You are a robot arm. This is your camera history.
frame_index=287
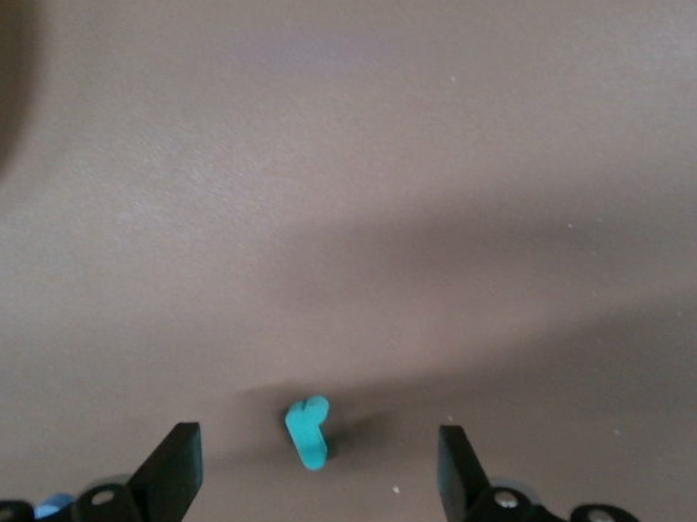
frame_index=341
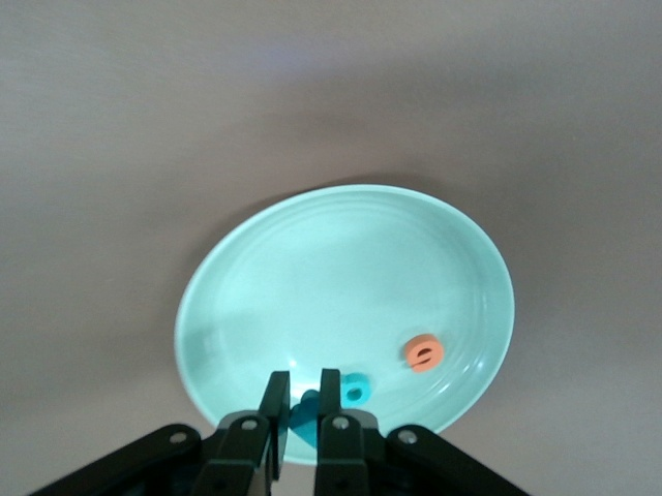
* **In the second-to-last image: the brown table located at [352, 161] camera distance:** 173 mm.
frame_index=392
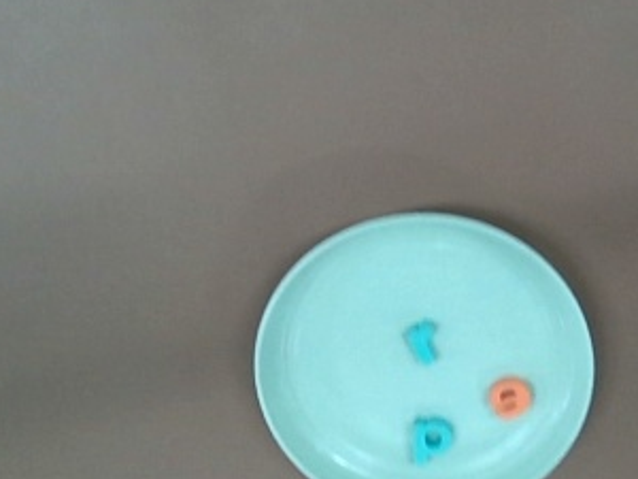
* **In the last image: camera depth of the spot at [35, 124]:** 489 mm.
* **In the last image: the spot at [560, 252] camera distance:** 462 mm.
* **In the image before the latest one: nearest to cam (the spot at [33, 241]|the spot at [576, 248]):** The spot at [33, 241].
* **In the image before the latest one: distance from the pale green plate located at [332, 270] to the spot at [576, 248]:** 157 mm.
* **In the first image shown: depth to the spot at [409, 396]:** 181 mm.
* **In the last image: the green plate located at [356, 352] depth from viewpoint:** 500 mm.
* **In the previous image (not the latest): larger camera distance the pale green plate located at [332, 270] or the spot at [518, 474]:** The spot at [518, 474].
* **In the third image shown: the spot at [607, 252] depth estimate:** 458 mm.
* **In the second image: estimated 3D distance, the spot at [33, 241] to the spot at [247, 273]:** 115 mm.
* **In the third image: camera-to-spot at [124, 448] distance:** 551 mm.
